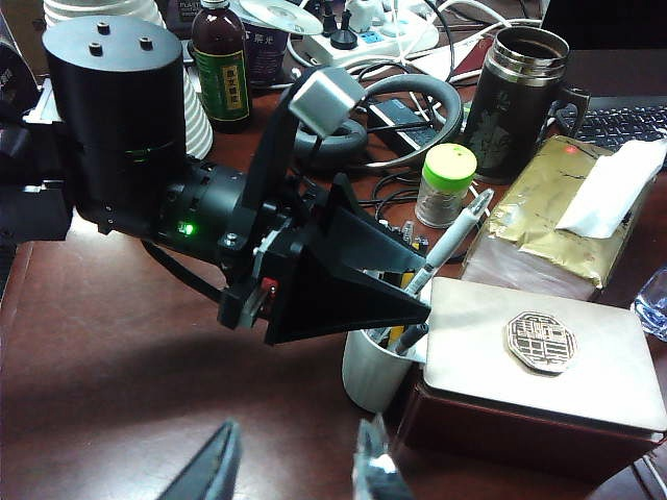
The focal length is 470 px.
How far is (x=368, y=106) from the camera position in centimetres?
63.0

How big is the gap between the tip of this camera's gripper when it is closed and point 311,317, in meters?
0.150

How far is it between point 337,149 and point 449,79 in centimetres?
27.9

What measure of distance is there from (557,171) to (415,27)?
0.437 metres

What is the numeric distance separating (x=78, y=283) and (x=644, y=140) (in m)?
0.671

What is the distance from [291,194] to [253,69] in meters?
0.456

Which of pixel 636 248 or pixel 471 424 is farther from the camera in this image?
pixel 636 248

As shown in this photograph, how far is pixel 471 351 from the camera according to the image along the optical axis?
314 mm

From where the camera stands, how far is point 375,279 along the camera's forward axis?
247mm

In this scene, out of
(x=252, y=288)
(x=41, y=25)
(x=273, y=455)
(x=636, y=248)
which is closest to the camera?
(x=252, y=288)

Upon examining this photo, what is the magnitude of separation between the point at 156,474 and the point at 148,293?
6.47 inches

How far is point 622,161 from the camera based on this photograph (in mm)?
382

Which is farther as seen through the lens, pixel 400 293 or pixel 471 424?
pixel 471 424

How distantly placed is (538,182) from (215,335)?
0.320m

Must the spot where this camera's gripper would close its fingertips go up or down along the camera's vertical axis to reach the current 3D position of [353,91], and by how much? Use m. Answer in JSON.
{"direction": "up", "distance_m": 0.109}

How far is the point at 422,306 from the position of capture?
0.252 meters

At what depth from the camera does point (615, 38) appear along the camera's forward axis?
529 millimetres

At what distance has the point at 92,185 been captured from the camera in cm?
24.9

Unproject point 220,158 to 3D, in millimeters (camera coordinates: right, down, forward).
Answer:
(-146, -110, 581)

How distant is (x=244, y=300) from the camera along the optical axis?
8.57 inches

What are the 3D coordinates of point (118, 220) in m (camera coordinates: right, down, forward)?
(-0.123, -0.016, 0.264)

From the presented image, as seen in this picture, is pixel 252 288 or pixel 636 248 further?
pixel 636 248

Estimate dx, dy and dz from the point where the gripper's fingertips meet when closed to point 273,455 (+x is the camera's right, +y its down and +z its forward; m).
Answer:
(-0.040, 0.116, 0.254)

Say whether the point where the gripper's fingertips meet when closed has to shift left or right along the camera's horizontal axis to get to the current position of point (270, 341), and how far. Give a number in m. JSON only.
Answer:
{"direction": "left", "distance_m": 0.026}

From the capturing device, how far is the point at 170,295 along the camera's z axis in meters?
0.441

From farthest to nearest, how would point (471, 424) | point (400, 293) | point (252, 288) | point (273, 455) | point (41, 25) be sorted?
point (41, 25), point (273, 455), point (471, 424), point (400, 293), point (252, 288)

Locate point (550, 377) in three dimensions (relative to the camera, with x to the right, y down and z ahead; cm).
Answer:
(13.5, 8.3, 30.4)
